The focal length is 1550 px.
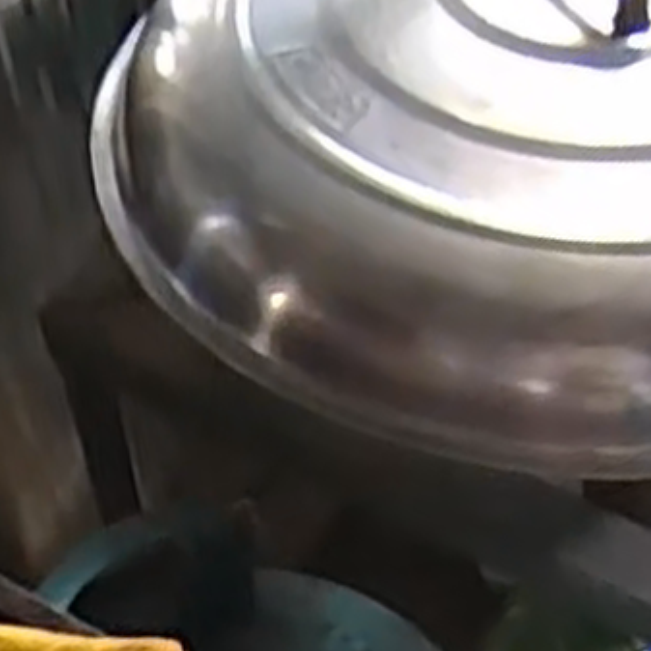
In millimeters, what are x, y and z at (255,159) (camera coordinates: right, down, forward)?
(-34, -81, 773)

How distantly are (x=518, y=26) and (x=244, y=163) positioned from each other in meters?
0.152

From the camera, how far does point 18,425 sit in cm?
104.3

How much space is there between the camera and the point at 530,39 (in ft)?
2.562

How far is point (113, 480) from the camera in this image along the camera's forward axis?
0.972 m

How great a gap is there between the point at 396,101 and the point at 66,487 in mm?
513

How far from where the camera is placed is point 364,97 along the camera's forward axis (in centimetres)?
73.8

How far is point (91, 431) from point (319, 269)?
0.220 meters

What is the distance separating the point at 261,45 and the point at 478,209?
148mm

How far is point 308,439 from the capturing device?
0.905 metres

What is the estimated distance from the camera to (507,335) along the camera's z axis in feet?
2.603

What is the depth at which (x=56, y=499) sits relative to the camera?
114.0 cm

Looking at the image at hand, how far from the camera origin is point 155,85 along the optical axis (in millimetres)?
816

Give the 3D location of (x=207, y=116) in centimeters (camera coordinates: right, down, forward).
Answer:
(-5.9, -10.3, 78.9)

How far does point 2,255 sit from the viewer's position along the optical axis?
0.945 m

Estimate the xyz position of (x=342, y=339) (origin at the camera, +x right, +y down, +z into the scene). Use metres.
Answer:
(0.009, 0.007, 0.774)

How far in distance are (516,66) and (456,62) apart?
2.9 cm

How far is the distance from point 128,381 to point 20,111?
0.166 metres
